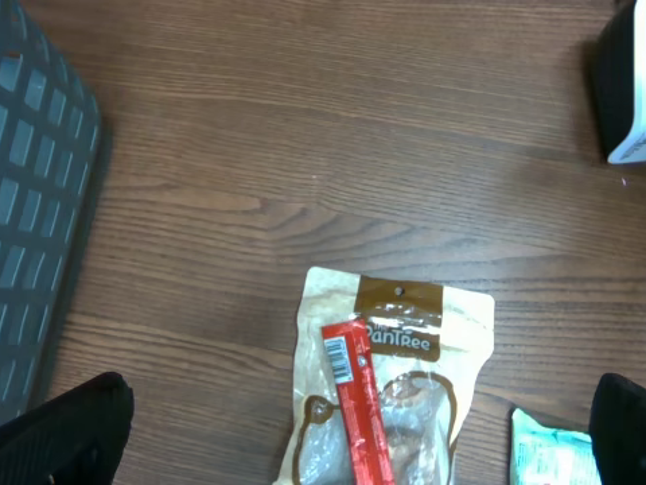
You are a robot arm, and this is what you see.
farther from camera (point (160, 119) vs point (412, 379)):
point (160, 119)
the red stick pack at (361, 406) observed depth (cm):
31
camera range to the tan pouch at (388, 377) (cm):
32
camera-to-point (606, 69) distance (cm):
35
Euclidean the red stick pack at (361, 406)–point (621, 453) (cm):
25
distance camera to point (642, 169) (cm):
36
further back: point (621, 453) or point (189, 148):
point (189, 148)
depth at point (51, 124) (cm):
30
